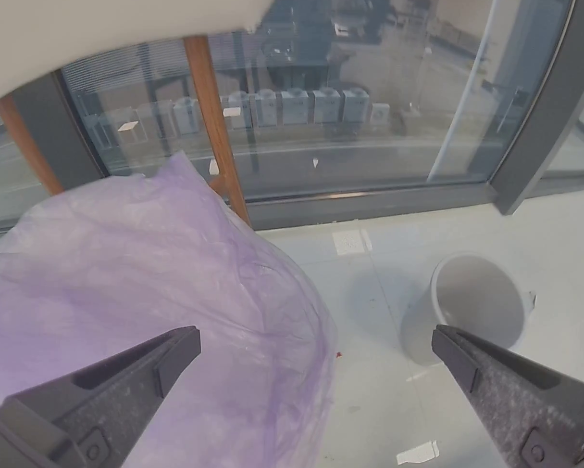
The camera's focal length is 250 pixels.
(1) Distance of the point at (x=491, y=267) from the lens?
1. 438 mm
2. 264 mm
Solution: 1
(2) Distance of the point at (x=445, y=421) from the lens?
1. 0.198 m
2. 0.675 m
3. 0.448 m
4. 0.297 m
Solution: 3
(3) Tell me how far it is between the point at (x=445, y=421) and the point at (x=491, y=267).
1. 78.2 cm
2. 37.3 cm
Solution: 2
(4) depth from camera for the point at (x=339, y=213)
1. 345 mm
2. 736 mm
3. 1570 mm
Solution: 2
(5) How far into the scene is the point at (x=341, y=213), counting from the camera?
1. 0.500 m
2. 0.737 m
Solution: 2
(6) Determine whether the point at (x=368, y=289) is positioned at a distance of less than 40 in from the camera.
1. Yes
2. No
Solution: 1
